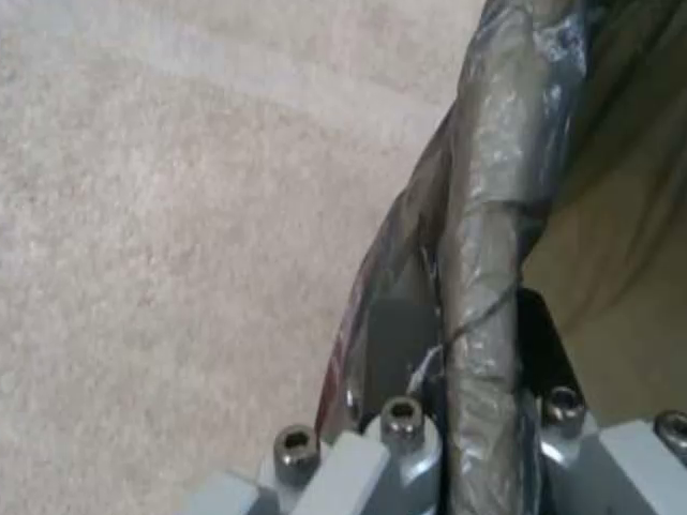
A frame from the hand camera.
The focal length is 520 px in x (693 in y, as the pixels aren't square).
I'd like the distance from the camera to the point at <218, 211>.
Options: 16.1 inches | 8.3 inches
16.1 inches
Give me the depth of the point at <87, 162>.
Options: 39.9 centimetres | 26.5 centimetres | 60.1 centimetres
39.9 centimetres
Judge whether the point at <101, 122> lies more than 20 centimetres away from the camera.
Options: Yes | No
Yes
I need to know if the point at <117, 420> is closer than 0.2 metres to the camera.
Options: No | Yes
No
